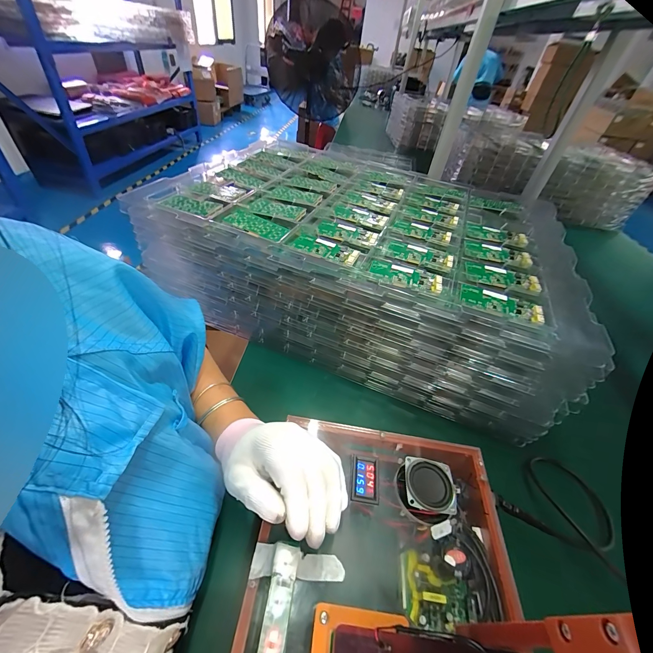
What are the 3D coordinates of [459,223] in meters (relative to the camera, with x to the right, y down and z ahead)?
(0.235, -0.182, 0.523)

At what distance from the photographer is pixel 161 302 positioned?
9.47 inches

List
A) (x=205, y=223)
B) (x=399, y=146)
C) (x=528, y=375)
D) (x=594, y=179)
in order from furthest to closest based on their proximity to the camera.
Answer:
(x=399, y=146), (x=594, y=179), (x=205, y=223), (x=528, y=375)

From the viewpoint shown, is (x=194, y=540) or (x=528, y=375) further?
(x=528, y=375)

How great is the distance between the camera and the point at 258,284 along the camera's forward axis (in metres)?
0.44

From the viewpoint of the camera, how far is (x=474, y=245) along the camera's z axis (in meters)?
0.47

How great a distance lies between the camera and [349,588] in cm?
25.2

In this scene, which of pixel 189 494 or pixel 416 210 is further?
pixel 416 210

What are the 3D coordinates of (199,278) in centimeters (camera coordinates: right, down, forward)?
(-20.5, -7.8, 47.7)

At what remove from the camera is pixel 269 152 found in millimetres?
676

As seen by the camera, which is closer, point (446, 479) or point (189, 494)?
point (189, 494)

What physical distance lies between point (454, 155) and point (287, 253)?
1.02 meters

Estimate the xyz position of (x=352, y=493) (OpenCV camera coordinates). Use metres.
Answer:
(0.027, 0.172, 0.304)

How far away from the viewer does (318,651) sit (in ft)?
0.71

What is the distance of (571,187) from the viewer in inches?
39.12

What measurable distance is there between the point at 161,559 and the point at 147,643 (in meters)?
0.04

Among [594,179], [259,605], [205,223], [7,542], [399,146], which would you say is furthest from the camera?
[399,146]

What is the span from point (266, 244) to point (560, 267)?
0.44 metres

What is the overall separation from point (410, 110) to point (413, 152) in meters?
0.27

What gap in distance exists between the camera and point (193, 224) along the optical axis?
42.5 cm

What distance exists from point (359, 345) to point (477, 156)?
959 mm

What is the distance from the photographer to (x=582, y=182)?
98.0cm

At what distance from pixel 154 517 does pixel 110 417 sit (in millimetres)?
83
